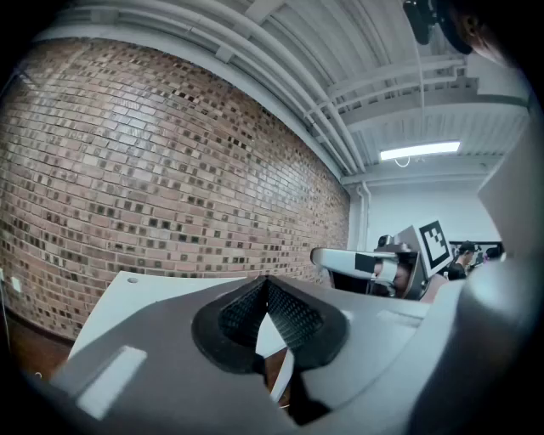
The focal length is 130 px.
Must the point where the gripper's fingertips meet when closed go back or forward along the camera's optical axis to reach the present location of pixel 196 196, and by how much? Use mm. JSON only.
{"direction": "forward", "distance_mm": 649}

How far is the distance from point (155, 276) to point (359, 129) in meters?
2.54

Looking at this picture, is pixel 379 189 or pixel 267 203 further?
pixel 379 189

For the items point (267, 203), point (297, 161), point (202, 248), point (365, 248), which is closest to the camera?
point (202, 248)

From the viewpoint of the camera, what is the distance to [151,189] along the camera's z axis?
1.916ft

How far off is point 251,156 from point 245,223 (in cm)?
56.5

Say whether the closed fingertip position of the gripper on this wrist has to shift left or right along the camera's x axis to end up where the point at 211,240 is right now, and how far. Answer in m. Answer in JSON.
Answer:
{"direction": "left", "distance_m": 0.385}

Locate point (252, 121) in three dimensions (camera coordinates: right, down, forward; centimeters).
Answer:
(-13.3, -86.4, 103.7)

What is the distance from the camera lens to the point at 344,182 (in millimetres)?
2405

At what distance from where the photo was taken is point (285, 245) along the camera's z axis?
1.29m

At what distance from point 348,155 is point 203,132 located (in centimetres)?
206.3

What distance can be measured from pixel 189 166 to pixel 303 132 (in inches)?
60.03

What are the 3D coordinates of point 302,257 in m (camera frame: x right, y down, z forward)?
(0.423, 0.511, 1.492)

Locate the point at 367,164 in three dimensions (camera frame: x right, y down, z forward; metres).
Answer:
(2.311, -1.170, 2.414)

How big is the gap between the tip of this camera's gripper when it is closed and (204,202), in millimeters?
813

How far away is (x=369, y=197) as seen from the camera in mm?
2357

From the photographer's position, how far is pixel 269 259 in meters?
1.15

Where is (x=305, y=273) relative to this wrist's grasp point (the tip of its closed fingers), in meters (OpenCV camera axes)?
(0.490, 0.717, 1.443)

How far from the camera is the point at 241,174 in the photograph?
3.191ft

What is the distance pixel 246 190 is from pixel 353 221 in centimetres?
289.2

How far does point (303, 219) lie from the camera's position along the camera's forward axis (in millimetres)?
1512

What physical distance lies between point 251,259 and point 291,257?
538mm

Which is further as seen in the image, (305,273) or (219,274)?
(305,273)

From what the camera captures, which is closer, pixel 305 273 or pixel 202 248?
pixel 202 248

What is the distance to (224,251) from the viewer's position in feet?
2.88

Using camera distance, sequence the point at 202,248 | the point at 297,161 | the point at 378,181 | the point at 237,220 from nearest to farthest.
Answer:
the point at 202,248, the point at 237,220, the point at 297,161, the point at 378,181

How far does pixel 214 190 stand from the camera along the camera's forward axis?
83.8cm
